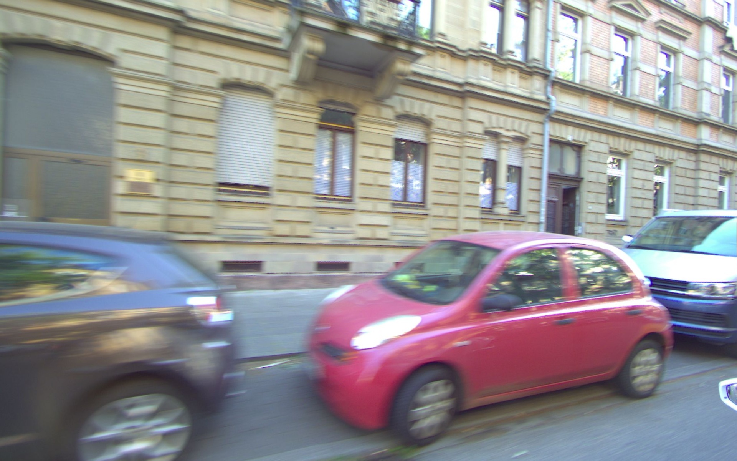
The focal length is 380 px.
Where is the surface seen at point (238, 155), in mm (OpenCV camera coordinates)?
(-2662, -1509, 7608)

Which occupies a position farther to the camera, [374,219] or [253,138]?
[374,219]

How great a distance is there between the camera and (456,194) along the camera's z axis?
9.54m

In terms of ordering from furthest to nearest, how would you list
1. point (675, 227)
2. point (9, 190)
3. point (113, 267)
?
point (675, 227) > point (9, 190) > point (113, 267)

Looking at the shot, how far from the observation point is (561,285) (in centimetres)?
331

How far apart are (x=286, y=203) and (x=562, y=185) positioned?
359 inches

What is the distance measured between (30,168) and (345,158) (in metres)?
5.60

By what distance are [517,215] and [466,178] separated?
2.00 meters

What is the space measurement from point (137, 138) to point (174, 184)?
3.03 feet

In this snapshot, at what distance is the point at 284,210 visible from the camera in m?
7.77

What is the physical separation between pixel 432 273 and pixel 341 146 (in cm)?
589

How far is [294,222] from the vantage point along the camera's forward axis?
790 cm

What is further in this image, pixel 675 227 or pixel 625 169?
pixel 625 169

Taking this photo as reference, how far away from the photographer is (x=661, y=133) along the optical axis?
42.7 ft

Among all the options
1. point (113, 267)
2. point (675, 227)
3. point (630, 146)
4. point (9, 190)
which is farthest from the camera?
point (630, 146)

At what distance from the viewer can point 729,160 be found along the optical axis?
14.8 m

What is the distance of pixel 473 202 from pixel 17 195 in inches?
353

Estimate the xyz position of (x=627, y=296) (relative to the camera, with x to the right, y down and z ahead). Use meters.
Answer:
(2.46, 0.58, 3.62)

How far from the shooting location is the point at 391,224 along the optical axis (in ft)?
29.4

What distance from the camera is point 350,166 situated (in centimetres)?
862

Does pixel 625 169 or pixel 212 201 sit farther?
pixel 625 169

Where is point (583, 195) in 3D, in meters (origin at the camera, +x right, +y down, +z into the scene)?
(6.50, -1.11, 11.58)

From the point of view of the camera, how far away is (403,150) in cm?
930
